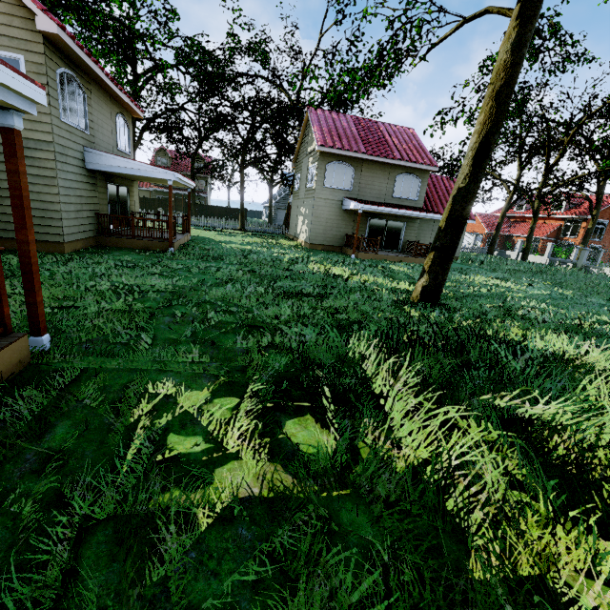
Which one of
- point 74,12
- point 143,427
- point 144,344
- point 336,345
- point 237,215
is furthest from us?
point 237,215

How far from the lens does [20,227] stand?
365 cm

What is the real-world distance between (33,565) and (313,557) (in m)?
1.61

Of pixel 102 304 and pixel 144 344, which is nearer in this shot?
pixel 144 344

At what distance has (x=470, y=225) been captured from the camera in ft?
162

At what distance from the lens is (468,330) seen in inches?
279

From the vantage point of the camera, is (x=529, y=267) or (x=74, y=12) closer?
(x=74, y=12)

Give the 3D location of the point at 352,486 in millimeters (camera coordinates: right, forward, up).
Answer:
(399, 2580, -1536)

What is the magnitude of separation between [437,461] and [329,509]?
1.05 meters

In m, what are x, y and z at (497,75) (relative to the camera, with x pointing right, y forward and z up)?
(4.73, 7.50, 5.64)

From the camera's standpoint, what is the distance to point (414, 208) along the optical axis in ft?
67.6

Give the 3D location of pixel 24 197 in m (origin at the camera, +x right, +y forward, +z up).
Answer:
(-3.31, 3.60, 1.26)

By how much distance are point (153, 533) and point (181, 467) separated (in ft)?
1.81

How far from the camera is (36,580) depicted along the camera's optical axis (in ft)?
5.65

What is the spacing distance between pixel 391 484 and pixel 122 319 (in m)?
4.72

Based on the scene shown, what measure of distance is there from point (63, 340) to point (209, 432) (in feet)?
9.43

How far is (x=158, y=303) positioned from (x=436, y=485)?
5.93 meters

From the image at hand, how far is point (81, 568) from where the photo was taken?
1804 millimetres

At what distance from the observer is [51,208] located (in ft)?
31.9

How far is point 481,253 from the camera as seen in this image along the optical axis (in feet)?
123

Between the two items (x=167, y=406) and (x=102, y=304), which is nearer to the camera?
(x=167, y=406)

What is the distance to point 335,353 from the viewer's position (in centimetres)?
468

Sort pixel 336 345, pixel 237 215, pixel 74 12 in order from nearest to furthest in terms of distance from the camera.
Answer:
pixel 336 345
pixel 74 12
pixel 237 215
